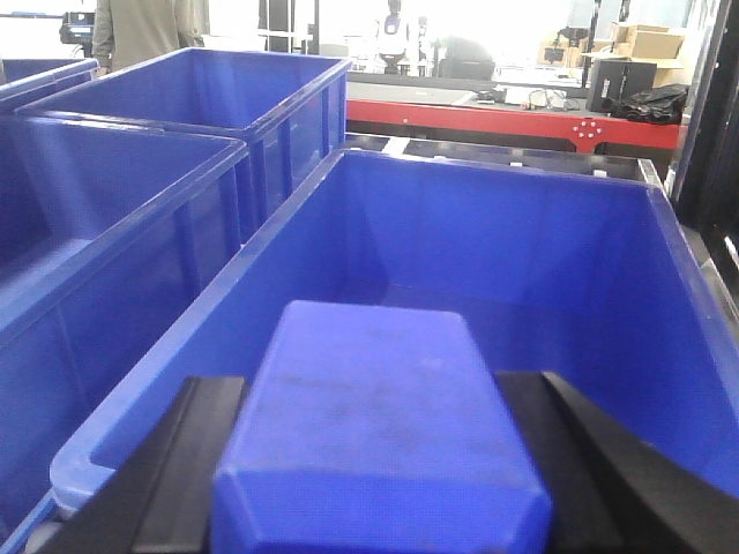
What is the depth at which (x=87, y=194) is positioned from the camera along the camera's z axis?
0.78m

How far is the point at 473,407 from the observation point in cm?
8.3

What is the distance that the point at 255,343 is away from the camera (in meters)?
0.46

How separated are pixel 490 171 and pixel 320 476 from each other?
0.58 m

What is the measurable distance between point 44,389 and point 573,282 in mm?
523

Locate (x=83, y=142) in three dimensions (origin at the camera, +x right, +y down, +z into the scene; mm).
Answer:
(-366, -147, 741)

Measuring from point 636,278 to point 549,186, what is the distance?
131 mm

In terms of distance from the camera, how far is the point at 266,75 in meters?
1.12

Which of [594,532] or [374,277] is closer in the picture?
[594,532]

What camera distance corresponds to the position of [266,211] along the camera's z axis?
0.75m

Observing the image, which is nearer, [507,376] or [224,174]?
[507,376]

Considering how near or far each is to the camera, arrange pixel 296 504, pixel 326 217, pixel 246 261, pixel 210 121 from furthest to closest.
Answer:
pixel 210 121 → pixel 326 217 → pixel 246 261 → pixel 296 504

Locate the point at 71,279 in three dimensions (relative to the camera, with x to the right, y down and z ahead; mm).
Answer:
(-213, 16, 413)

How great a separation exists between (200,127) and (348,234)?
225mm

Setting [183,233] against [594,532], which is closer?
[594,532]

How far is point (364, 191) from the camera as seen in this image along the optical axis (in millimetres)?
662

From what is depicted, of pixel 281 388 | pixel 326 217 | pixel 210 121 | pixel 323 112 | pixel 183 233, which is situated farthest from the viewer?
pixel 210 121

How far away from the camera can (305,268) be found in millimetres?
563

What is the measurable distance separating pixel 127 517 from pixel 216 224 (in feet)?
1.89

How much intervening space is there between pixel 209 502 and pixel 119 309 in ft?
1.48

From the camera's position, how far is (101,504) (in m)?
0.07

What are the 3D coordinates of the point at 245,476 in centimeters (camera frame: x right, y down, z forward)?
(-1.4, 2.5, 6.6)

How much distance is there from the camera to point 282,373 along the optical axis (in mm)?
89
